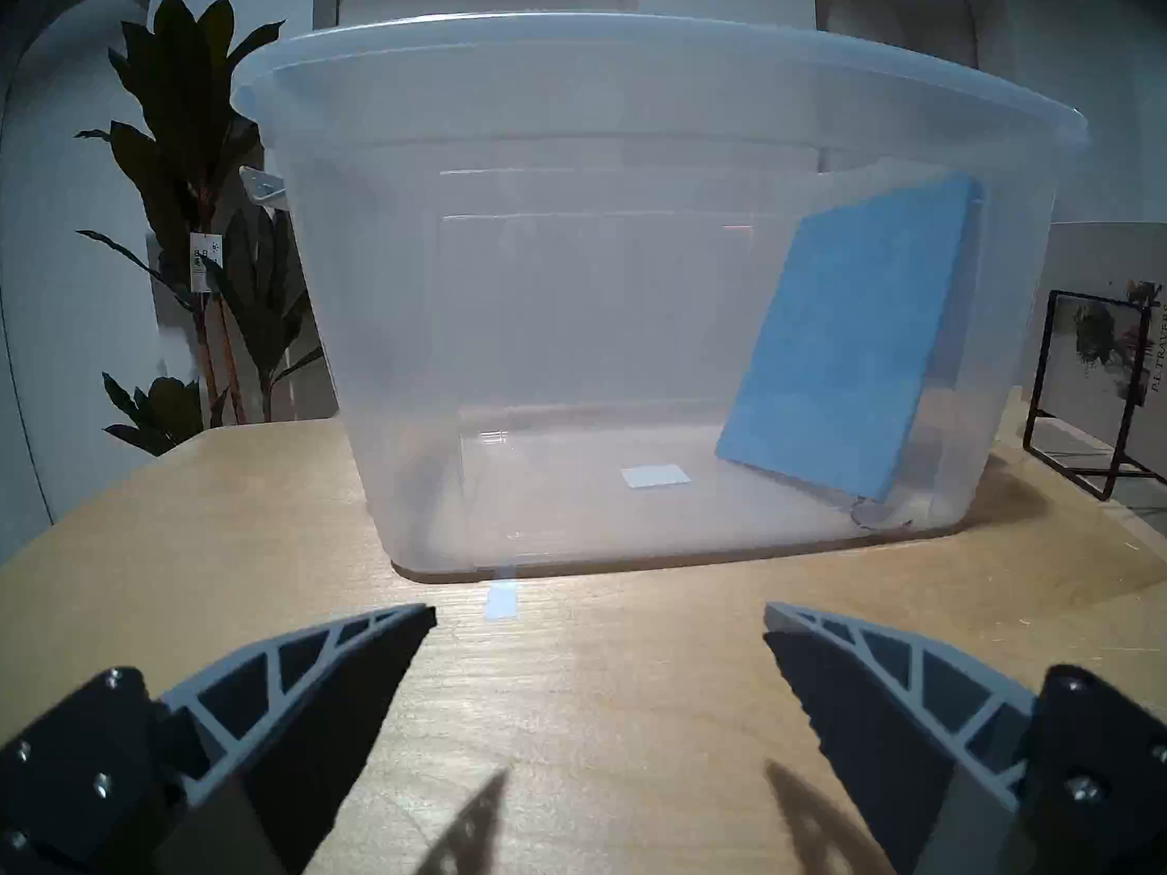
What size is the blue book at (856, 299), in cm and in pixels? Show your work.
True span ≈ 13.6 cm
Edge pixels: (800, 479), (890, 192)
Span in pixels = sqrt((890 - 800)^2 + (479 - 192)^2) = 301 px
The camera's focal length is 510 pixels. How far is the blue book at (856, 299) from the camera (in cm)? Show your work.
Distance = focal length * true span / span in pixels = 510 * 13.6 / 301 = 23.0 cm
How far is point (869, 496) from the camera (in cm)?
26.3
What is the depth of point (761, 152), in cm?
18.2
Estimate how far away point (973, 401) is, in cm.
24.8
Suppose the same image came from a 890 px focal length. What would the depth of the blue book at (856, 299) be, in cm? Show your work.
Distance = focal length * true span / span in pixels = 890 * 13.6 / 301 = 40.2 cm
